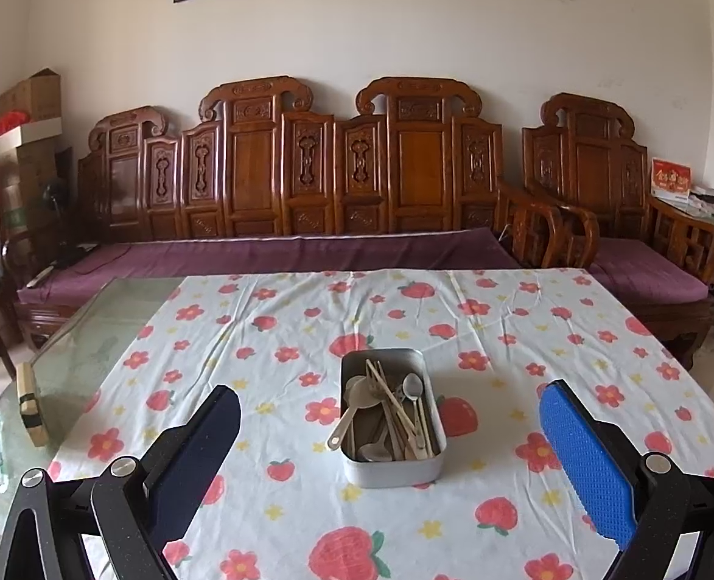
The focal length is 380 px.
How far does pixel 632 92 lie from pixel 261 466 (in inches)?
80.53

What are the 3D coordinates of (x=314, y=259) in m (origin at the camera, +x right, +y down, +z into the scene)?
(-0.149, -0.105, 1.297)

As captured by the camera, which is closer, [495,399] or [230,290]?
[495,399]

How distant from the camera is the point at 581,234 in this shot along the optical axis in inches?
42.73

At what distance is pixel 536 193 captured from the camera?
129.4 cm

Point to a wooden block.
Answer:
(31, 403)

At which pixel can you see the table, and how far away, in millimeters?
(87, 330), 713 millimeters

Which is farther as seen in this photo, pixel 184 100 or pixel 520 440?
pixel 184 100

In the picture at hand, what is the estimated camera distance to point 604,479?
6.6cm

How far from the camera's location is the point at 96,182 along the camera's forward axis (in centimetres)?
153.7

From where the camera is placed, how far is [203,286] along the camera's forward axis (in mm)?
886

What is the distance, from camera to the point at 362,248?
1370mm

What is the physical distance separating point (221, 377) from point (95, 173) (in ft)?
5.408

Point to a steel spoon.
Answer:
(413, 386)

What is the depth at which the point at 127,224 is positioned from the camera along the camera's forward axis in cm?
157.7

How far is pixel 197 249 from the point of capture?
1.434m

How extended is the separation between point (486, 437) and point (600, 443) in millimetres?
432

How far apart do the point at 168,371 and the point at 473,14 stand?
167.7cm

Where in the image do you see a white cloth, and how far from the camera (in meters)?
(294, 501), 0.386 meters

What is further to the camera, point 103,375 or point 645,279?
point 645,279

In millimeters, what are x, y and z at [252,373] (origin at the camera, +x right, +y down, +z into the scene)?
(-176, 139, 600)
